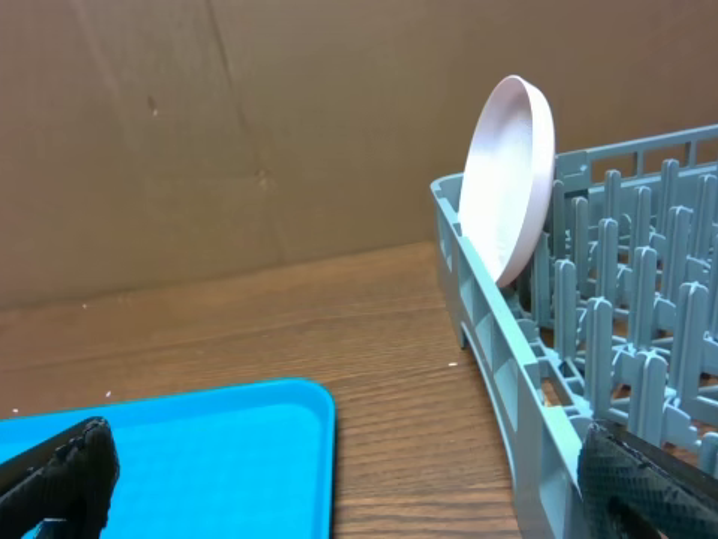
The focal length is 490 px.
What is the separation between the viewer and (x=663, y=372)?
22.8 centimetres

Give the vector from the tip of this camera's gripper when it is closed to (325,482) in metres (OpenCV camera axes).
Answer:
(-0.018, 0.099, 0.207)

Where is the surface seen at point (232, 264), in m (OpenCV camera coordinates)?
(-0.172, -0.007, 0.655)

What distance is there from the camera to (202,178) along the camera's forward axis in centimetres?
60.0

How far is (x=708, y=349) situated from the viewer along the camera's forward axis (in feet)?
1.06

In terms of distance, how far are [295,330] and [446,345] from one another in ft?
0.53

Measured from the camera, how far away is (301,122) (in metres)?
0.57

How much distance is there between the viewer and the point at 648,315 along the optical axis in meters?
0.35

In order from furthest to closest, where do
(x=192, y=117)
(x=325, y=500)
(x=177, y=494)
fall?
(x=192, y=117) > (x=177, y=494) > (x=325, y=500)

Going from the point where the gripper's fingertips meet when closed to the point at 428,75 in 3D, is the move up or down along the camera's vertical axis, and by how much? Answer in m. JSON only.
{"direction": "up", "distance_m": 0.254}

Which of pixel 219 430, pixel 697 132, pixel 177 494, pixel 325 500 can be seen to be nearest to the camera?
pixel 325 500

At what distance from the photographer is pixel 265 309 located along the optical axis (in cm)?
56.1

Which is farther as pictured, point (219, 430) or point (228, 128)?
point (228, 128)

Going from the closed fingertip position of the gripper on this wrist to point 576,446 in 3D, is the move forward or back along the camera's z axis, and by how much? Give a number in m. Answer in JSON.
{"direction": "forward", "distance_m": 0.087}

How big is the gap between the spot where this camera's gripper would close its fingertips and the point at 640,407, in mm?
203

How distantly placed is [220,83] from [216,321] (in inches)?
10.79

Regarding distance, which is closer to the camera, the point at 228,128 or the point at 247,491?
the point at 247,491

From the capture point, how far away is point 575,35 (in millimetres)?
533

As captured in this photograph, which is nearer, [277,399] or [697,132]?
[277,399]

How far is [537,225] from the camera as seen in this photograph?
34.3cm

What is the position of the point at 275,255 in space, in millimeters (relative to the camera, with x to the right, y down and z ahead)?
(-111, -19, 647)

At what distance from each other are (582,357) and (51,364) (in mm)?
541

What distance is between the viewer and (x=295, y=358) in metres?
0.46

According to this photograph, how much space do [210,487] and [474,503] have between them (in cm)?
17.7

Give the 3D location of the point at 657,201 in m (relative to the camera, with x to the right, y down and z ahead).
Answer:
(0.314, -0.072, 0.515)

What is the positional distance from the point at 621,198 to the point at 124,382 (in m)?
0.52

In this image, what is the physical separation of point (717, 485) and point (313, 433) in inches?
12.46
